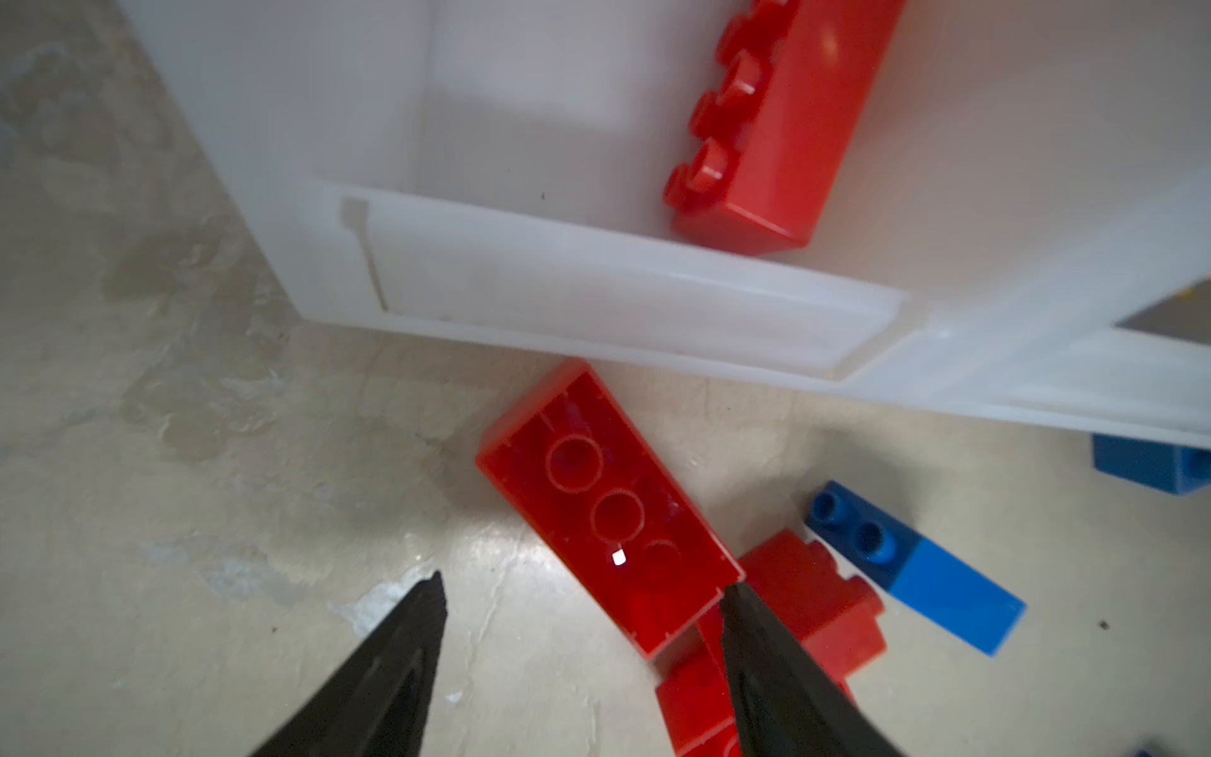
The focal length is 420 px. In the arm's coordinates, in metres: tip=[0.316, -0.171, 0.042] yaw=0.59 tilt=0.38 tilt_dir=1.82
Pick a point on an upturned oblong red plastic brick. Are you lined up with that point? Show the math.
Upturned oblong red plastic brick: at (609, 511)
Going straight down, the gripper lands at: (580, 596)
Offset right in the image: about 0.007 m
Offset up in the image: about 0.018 m
Image right, in the arm's axes = (cos(yaw), sin(yaw)) = (cos(0.59), sin(0.59)) = (0.831, 0.556)
Image up, in the arm's axes = (-sin(yaw), cos(yaw)) = (-0.556, 0.831)
Move = offset right * image right + offset up * image up = 0.007 * (0.831, 0.556) + 0.018 * (-0.556, 0.831) = (-0.004, 0.019) m
Target = tip + move = (0.316, -0.171) + (-0.004, 0.019) = (0.312, -0.152) m
Length of the move = sqrt((-0.004)^2 + 0.019^2) = 0.019 m
Lined up (within 0.02 m)? 0.019 < 0.02, so yes
